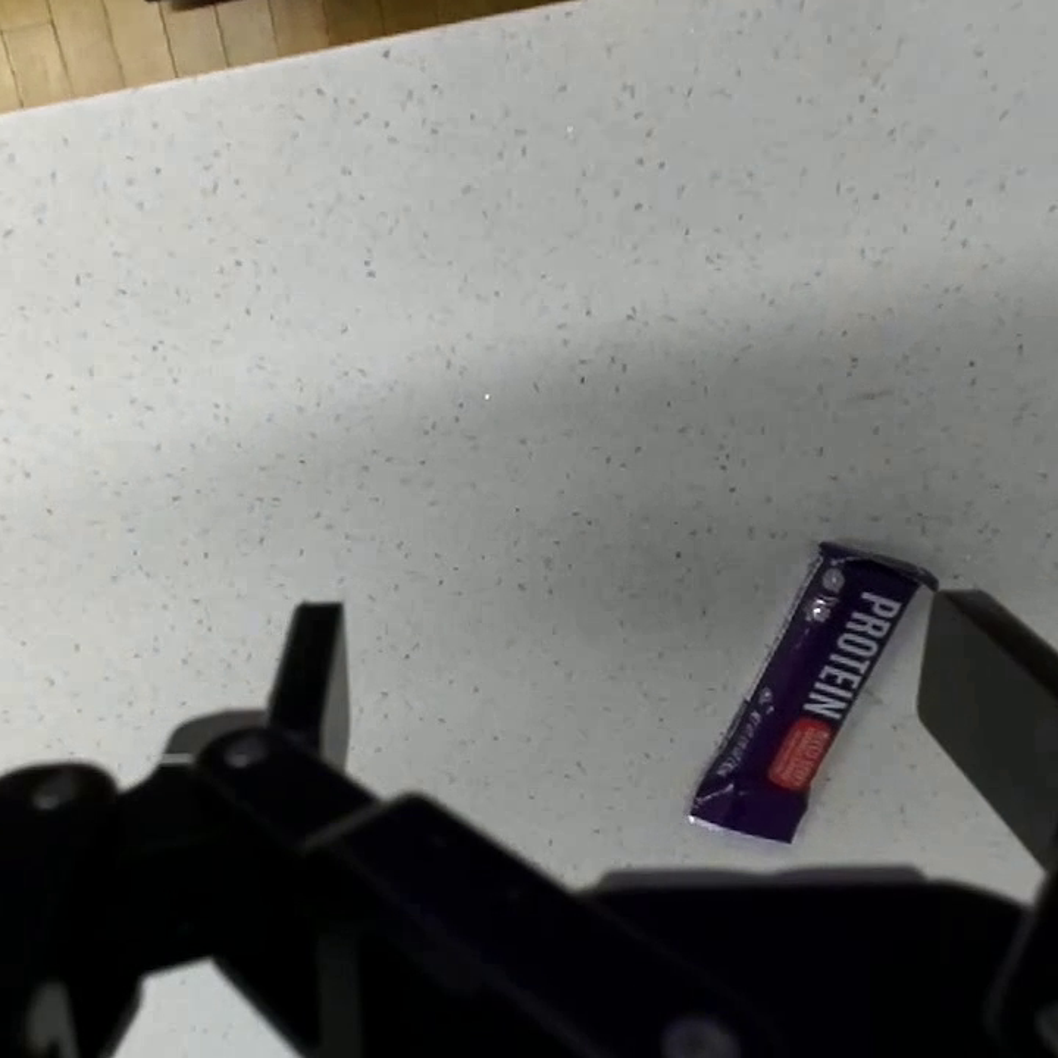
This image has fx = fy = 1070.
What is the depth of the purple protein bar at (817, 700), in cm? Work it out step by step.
Actual size ≈ 3.9 cm
Opposite edges: (763, 672), (848, 716)
Size in pixels = √((848 − 763)² + (716 − 672)²) = 96 px
Depth = focal length × actual size / size in pixels = 1070 × 3.9 / 96 = 43.5 cm
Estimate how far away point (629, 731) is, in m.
0.47
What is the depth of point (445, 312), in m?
0.41
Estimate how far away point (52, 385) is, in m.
0.41
